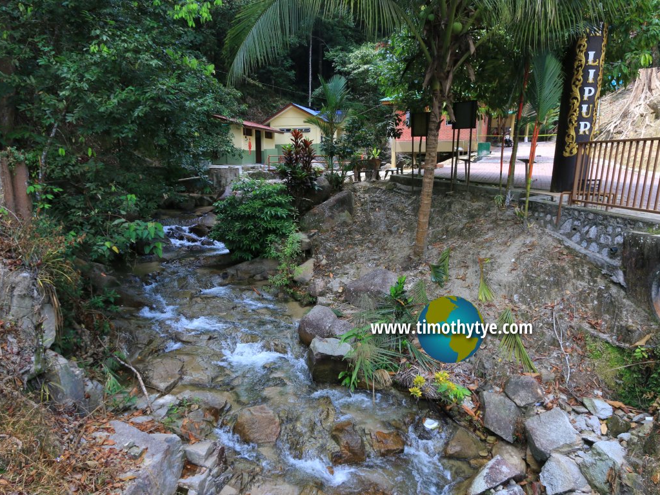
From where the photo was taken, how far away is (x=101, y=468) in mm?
3396

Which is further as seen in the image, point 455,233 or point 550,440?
point 455,233

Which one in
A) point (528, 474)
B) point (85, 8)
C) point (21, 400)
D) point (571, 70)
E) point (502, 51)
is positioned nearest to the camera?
point (21, 400)

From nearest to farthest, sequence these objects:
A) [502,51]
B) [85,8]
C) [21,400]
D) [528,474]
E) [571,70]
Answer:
[21,400]
[528,474]
[85,8]
[571,70]
[502,51]

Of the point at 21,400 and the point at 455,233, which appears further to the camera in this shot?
the point at 455,233

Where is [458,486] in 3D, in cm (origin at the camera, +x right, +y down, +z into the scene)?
(141, 263, 438)

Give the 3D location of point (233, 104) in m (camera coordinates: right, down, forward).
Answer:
(-3.41, -5.05, 13.93)

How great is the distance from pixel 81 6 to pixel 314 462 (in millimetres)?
6719

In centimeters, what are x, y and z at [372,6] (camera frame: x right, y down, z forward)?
(62, -352, 579)

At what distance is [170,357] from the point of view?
6.26m

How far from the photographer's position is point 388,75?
10462 mm

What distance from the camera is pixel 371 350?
5.81 meters

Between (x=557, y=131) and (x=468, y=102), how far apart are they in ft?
6.96

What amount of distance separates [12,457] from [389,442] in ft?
12.4

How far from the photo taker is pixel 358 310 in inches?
275

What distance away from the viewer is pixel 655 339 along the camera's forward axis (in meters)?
4.71

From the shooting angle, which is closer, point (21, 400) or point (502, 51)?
point (21, 400)

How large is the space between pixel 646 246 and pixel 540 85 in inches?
111

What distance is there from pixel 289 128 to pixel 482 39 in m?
20.4

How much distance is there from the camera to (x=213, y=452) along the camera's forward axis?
4393 millimetres

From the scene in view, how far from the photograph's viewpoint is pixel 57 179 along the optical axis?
558cm

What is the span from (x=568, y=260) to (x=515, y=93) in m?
3.72

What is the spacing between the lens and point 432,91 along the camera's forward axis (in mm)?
6891
